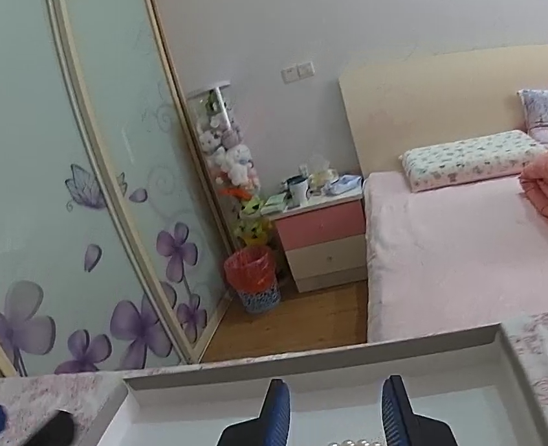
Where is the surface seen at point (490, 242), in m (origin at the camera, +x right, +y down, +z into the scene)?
(0.622, 0.039, 1.036)

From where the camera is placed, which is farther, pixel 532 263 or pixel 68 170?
pixel 68 170

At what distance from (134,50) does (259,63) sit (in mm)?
672

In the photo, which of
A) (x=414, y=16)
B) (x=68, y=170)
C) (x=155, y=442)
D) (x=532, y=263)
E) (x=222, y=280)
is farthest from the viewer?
(x=222, y=280)

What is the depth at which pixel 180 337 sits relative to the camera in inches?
66.29

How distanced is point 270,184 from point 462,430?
210.4 centimetres

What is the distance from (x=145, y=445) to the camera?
0.284 m

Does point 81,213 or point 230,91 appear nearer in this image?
point 81,213

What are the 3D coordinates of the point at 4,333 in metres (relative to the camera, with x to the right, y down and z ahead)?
(-0.773, 0.262, 0.905)

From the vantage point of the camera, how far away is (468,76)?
1.782 m

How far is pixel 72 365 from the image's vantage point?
1.116m

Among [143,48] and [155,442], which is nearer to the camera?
[155,442]

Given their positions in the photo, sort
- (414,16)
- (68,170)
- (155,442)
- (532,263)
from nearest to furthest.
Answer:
(155,442) → (532,263) → (68,170) → (414,16)

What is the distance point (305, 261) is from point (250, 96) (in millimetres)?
956

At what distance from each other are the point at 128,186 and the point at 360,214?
1.055 metres

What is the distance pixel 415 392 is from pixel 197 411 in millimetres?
178

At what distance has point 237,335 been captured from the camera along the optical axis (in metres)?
1.880

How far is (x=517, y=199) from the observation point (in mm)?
1239

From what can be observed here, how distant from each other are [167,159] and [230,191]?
38.0cm

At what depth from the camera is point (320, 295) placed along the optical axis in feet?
6.462

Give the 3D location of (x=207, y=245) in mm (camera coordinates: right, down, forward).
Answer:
(-368, 116, 2187)

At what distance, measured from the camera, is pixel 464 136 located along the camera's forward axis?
1869 millimetres

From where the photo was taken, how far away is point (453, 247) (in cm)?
108.0
